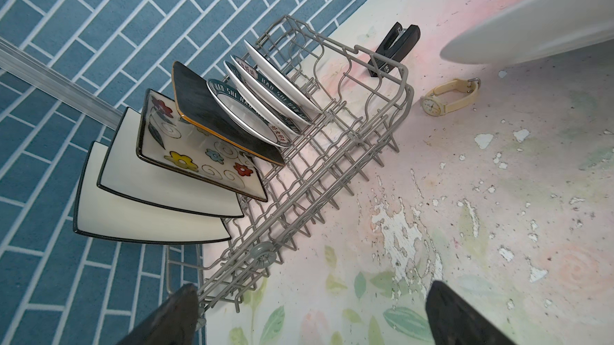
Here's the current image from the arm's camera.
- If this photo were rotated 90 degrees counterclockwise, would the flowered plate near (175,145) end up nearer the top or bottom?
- Bottom.
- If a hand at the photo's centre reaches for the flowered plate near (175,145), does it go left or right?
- Left.
